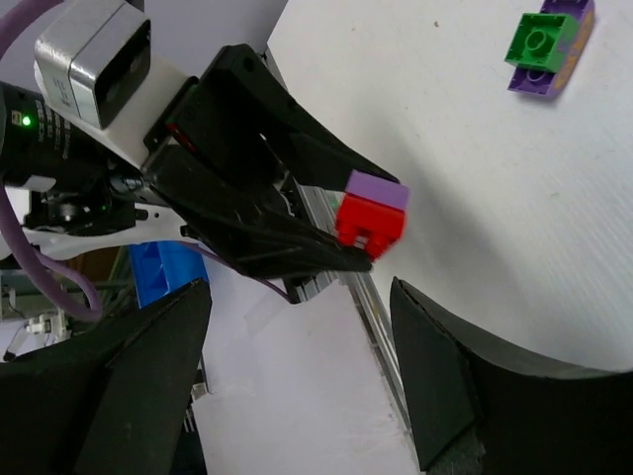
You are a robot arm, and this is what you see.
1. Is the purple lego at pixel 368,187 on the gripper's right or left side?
Pretty sure it's right.
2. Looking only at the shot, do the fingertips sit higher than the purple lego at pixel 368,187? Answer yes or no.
No.
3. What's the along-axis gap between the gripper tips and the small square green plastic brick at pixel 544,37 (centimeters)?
Roughly 18.8 centimeters ahead of the tips.
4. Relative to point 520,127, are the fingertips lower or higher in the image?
The fingertips are lower in the image.
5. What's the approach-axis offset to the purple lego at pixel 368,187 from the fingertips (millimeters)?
That'd be 68 millimeters.
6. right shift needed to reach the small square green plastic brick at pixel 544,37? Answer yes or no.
Yes
